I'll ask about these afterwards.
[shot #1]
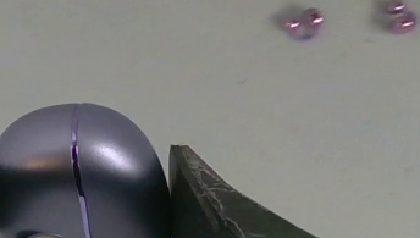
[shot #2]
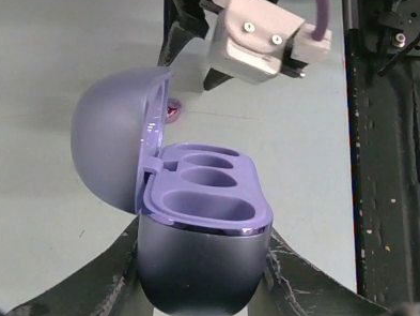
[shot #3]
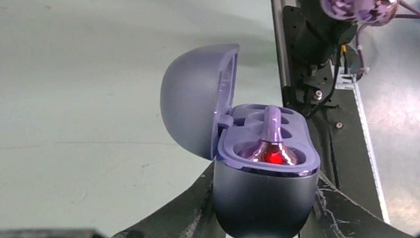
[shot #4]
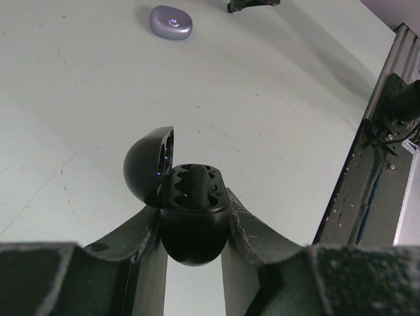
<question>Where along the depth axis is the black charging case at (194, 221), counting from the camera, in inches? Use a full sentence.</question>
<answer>The distance between the lens and the black charging case at (194, 221) is 3.5 inches.</answer>
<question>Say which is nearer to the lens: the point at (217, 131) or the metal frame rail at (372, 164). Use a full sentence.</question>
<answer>Checking the point at (217, 131) against the metal frame rail at (372, 164), the one with less depth is the point at (217, 131).</answer>
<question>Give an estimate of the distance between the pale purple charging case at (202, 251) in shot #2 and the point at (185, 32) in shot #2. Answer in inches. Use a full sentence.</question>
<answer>In the real scene, the pale purple charging case at (202, 251) in shot #2 and the point at (185, 32) in shot #2 are separated by 12.1 inches, point to point.</answer>
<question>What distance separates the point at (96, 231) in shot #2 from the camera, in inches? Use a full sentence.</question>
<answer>The depth of the point at (96, 231) in shot #2 is 15.9 inches.</answer>
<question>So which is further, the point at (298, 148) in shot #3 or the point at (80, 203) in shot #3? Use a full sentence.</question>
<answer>Seen from the camera, of the point at (298, 148) in shot #3 and the point at (80, 203) in shot #3 the further one is the point at (80, 203) in shot #3.</answer>
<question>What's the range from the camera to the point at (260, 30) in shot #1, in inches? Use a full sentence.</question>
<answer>Along the camera's viewing axis, the point at (260, 30) in shot #1 is 18.0 inches out.</answer>
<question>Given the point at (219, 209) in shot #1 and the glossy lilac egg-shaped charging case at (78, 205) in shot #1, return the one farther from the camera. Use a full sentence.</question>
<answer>Given the point at (219, 209) in shot #1 and the glossy lilac egg-shaped charging case at (78, 205) in shot #1, the farther one from the lens is the glossy lilac egg-shaped charging case at (78, 205) in shot #1.</answer>
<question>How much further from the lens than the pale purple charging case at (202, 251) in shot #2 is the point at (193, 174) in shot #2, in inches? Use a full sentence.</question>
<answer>The difference in camera distance, the point at (193, 174) in shot #2 minus the pale purple charging case at (202, 251) in shot #2, is 0.8 inches.</answer>
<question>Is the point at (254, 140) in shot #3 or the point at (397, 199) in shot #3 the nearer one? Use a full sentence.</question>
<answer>Between the point at (254, 140) in shot #3 and the point at (397, 199) in shot #3, the one more in the foreground is the point at (254, 140) in shot #3.</answer>
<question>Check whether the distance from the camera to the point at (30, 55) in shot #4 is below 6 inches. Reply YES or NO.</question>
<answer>NO</answer>
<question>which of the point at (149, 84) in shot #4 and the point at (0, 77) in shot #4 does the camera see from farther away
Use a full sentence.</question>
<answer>Depth comparison of the point at (149, 84) in shot #4 and the point at (0, 77) in shot #4: the farther is the point at (149, 84) in shot #4.</answer>
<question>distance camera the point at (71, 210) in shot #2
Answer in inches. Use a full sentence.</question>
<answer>Relative to the camera, the point at (71, 210) in shot #2 sits at a depth of 16.1 inches.</answer>
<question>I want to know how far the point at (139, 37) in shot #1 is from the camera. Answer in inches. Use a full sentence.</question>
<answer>The depth of the point at (139, 37) in shot #1 is 17.4 inches.</answer>
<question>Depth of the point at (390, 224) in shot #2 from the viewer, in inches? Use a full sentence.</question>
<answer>The picture puts the point at (390, 224) in shot #2 at a depth of 16.3 inches.</answer>
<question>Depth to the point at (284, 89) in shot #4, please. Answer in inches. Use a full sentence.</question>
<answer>The camera's distance to the point at (284, 89) in shot #4 comes out to 18.9 inches.</answer>
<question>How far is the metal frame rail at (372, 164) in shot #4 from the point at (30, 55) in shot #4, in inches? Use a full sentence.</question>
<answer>The vector from the metal frame rail at (372, 164) in shot #4 to the point at (30, 55) in shot #4 has a length of 21.4 inches.</answer>
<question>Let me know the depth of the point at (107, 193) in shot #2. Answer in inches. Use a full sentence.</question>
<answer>The camera is separated from the point at (107, 193) in shot #2 by 3.5 inches.</answer>
